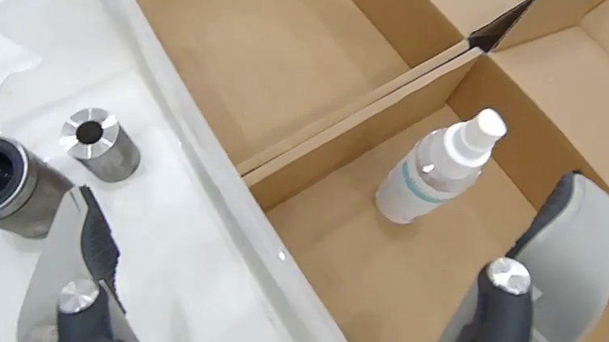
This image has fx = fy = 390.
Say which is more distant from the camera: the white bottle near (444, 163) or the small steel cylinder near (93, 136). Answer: the small steel cylinder
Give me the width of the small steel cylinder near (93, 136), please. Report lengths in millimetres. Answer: 36mm
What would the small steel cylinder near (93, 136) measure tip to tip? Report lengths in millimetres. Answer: 56mm
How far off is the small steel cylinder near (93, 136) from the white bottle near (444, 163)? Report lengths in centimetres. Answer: 22.8cm
